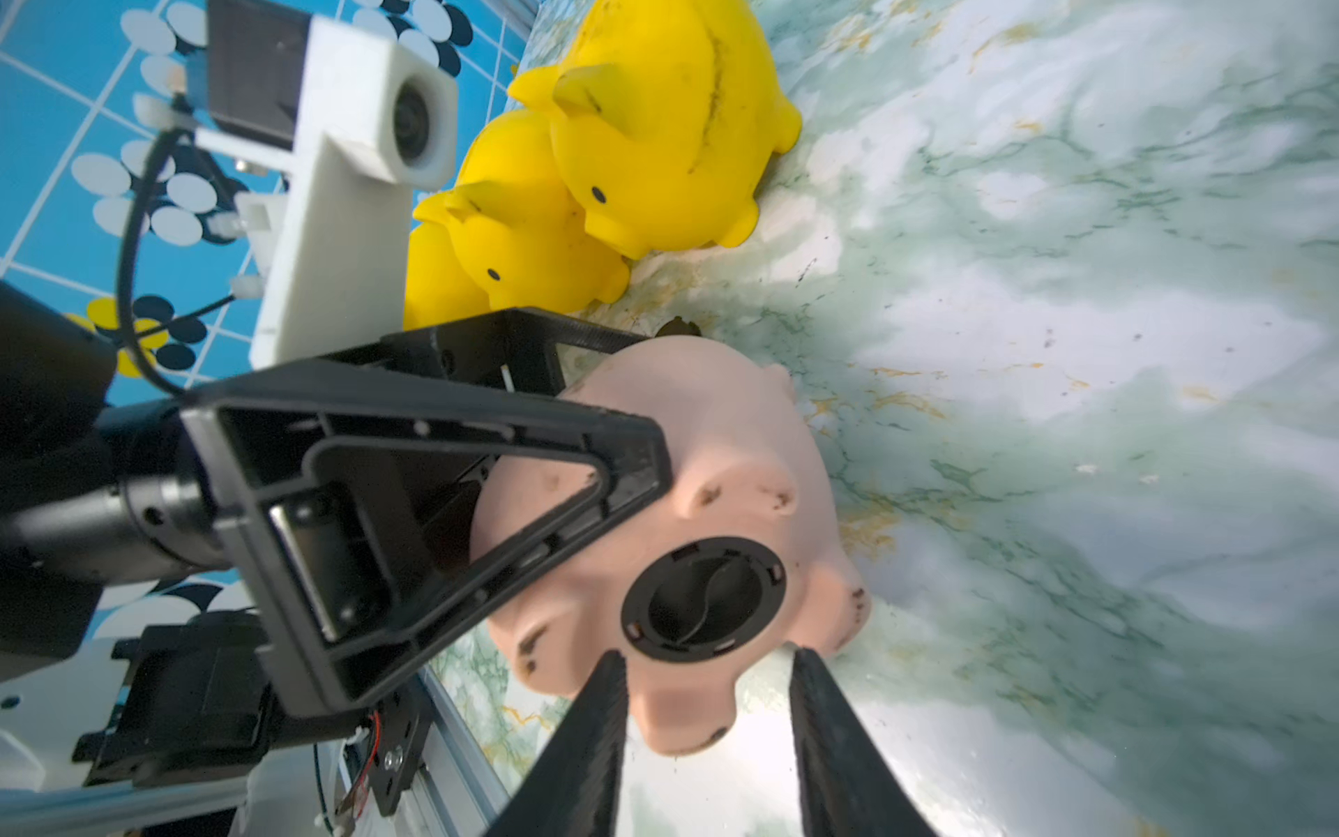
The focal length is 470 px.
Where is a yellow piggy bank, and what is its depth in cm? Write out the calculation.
Pixel: (667, 109)
Opposite edges: (565, 180), (772, 63)
Span in pixels = sqrt((772 - 565)^2 + (180 - 63)^2) = 238 px
True span ≈ 10.5 cm
Depth = focal length * true span / span in pixels = 470 * 10.5 / 238 = 20.7 cm
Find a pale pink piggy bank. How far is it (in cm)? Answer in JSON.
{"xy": [727, 573], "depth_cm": 11.6}
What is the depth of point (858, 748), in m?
0.07
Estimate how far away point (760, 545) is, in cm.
11.0
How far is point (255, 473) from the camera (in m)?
0.09
